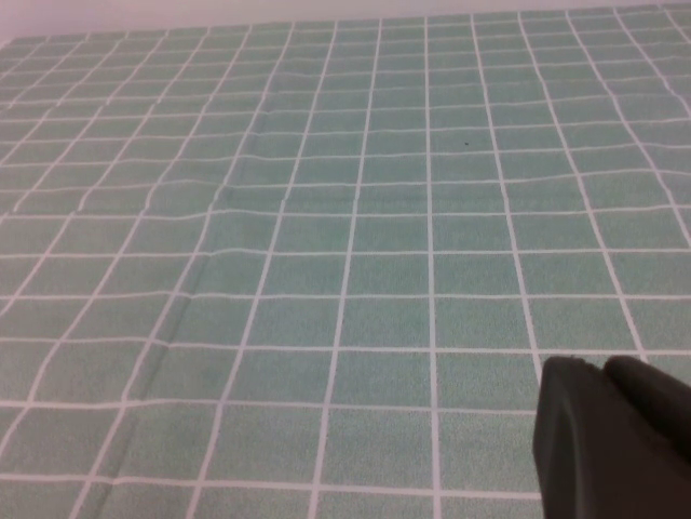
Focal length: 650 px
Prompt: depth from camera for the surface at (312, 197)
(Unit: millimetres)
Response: 407

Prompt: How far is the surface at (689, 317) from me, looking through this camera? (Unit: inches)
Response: 11.5

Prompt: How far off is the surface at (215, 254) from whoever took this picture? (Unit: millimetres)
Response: 370

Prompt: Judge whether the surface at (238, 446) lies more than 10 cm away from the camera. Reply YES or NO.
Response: YES

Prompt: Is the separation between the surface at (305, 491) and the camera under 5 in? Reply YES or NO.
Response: NO

